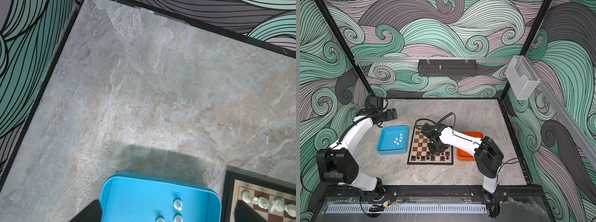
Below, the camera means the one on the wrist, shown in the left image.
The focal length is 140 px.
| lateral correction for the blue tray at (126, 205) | left |
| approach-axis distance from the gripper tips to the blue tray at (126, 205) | 4 in |
